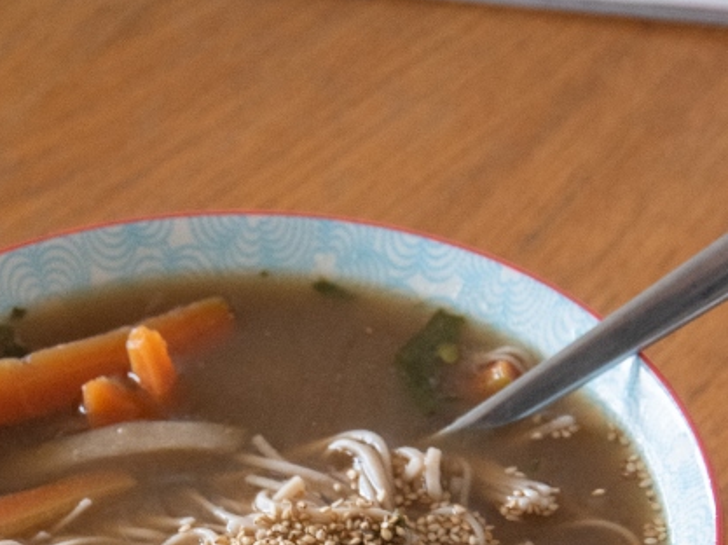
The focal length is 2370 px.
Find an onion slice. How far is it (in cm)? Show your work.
Position in the image: (135, 442)
Endpoints: (30, 456), (243, 430)
Span in pixels = √((243 − 30)² + (456 − 430)²) = 215 px
Physical span ≈ 3.8 cm
Distance = focal length × physical span ÷ span in pixels = 2370 × 3.8 ÷ 215 = 41.9 cm
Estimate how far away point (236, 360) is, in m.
0.438
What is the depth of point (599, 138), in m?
0.513
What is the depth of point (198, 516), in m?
0.409
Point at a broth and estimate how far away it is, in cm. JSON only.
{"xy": [292, 407], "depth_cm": 42.7}
